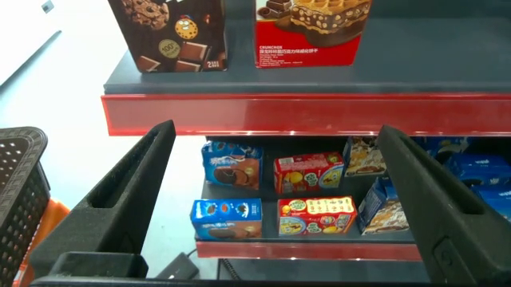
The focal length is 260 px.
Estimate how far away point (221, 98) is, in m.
0.24
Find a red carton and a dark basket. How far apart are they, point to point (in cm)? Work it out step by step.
Red carton: at (309, 215), depth ≈ 49.2 cm
Dark basket: at (24, 183), depth ≈ 24.7 cm
Gap across the image ≈ 33.7 cm
Depth gap = 49.2 - 24.7 = 24.5 cm
Straight-line distance = √(gap across the image² + depth gap²) = √(33.7² + 24.5²) = 41.7 cm
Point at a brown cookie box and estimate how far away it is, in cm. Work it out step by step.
Location: (169, 49)
Opposite edges: (124, 36), (223, 36)
Size in pixels = 223 - 124 = 99 px
True size ≈ 8.7 cm
Depth = focal length × true size / size in pixels = 260 × 8.7 / 99 = 22.8 cm
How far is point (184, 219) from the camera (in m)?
1.22
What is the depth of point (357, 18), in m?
0.22
